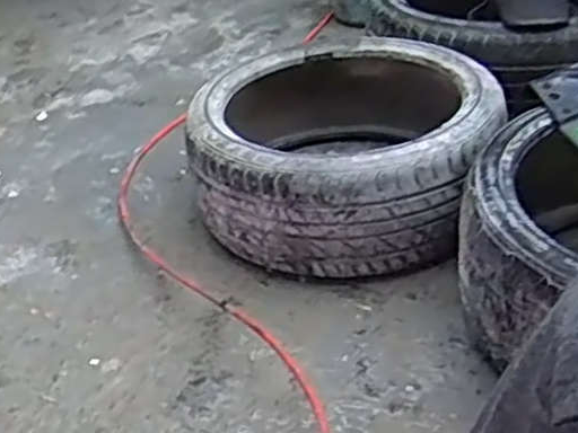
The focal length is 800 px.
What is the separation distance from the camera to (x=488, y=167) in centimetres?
121.2

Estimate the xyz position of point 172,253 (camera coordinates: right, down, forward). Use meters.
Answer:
(-0.221, 0.069, 1.497)

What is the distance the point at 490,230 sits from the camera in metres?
1.091

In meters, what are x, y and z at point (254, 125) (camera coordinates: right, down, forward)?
(-0.077, -0.204, 1.785)

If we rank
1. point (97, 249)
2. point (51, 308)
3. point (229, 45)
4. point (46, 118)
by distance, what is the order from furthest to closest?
point (229, 45)
point (46, 118)
point (97, 249)
point (51, 308)

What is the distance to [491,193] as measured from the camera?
114.5 centimetres

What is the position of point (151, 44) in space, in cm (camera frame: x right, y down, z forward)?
(-43.3, -54.4, 250.1)

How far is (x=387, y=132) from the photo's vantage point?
184.5 cm

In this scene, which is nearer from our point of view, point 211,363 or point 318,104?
point 211,363

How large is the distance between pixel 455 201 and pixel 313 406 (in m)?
0.439

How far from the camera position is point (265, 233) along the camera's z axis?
4.523 ft

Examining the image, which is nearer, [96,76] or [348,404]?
[348,404]

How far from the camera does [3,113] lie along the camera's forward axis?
219.8 cm

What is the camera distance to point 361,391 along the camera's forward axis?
3.890 ft

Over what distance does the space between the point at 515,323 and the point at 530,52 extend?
30.30 inches

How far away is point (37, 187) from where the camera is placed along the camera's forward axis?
5.930 feet

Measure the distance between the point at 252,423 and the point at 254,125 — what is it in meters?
0.810

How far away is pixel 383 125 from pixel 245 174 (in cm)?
60.0

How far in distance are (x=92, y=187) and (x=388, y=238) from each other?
0.762 meters

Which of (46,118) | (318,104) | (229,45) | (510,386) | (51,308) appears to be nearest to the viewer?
(510,386)

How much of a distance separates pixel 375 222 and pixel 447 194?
129 millimetres

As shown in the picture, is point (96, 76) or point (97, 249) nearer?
point (97, 249)

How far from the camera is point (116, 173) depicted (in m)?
1.804
